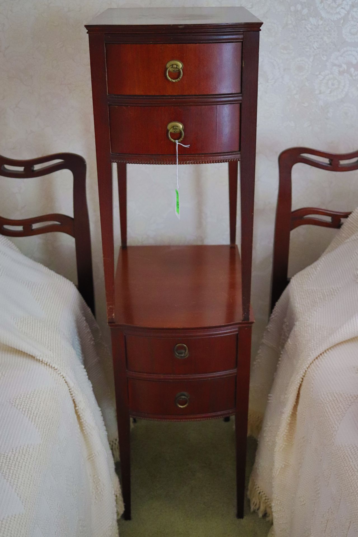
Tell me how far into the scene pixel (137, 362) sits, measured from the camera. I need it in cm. 201.4 cm, roughly.
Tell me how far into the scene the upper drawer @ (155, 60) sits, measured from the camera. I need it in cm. 175.5 cm, roughly.
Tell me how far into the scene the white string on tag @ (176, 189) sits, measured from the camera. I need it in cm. 191.0 cm, roughly.
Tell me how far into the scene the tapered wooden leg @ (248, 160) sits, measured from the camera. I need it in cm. 183.8 cm, roughly.
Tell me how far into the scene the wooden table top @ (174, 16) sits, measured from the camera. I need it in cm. 191.1 cm, roughly.
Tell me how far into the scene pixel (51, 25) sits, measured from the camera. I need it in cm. 217.4 cm, roughly.
